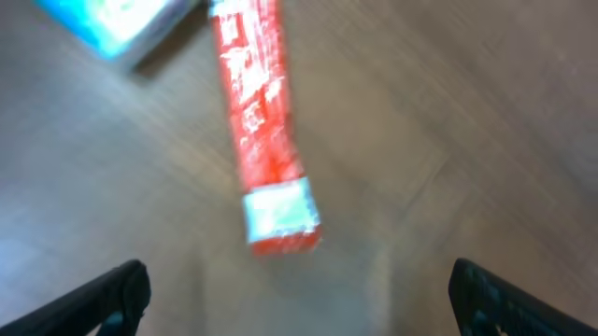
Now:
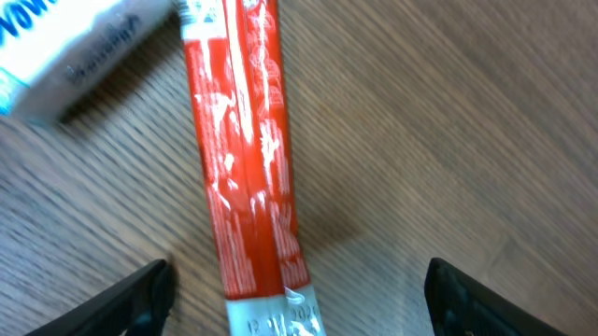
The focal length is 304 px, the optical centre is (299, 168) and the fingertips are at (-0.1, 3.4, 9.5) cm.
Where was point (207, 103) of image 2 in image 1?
[229, 59]
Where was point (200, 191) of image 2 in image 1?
[223, 122]
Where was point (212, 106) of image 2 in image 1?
[232, 62]
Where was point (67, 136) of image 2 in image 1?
[133, 83]
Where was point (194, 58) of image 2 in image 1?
[219, 29]
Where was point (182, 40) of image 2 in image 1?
[210, 17]
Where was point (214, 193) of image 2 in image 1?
[235, 121]
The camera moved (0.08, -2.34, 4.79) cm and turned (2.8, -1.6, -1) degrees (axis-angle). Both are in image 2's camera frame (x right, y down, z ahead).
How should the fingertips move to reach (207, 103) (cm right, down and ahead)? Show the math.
Match in image 1: (229, 59)
Lens distortion: small
With the camera's turn undone = (229, 59) rotated by (-2.8, 1.6, 1) degrees = (241, 75)
Disparity in x = 241 − 207 = 34 px
Pixels from centre = 241 − 299 = -58 px
Depth = (focal length × move right − pixels from centre × move ahead) / disparity = (304 × 0.08 − (-58) × 4.79) / 34 = (24.32 − (-277.82)) / 34 = 302.14 / 34 = 8.9 cm
Right of the camera = (x − centre x) × depth / focal length = (207 − 299) × 8.9 / 304 = -2.7 cm
Down from the camera = (y − centre y) × depth / focal length = (103 − 168) × 8.9 / 304 = -1.9 cm
Offset = (right, down, depth) − fingertips = (-2.7, -1.9, 8.9) − (-0.1, 3.4, 9.5) = (-2.6, -5.3, -0.6) cm
Between the fingers? no
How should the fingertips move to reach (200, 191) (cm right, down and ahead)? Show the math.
Match in image 1: (223, 122)
Lens distortion: small
With the camera's turn undone = (223, 122) rotated by (-2.8, 1.6, 1) degrees = (233, 136)
Disparity in y = 136 − 191 = -55 px
Pixels from centre = 136 − 168 = -32 px
Depth = (focal length × move down − pixels from centre × move ahead) / disparity = (304 × (-2.34) − (-32) × 4.79) / (-55) = (-711.36 − (-153.28)) / (-55) = -558.08 / (-55) = 10.1 cm
Right of the camera = (x − centre x) × depth / focal length = (200 − 299) × 10.1 / 304 = -3.3 cm
Down from the camera = (y − centre y) × depth / focal length = (191 − 168) × 10.1 / 304 = 0.8 cm
Offset = (right, down, depth) − fingertips = (-3.3, 0.8, 10.1) − (-0.1, 3.4, 9.5) = (-3.2, -2.6, 0.6) cm
Between the fingers? no
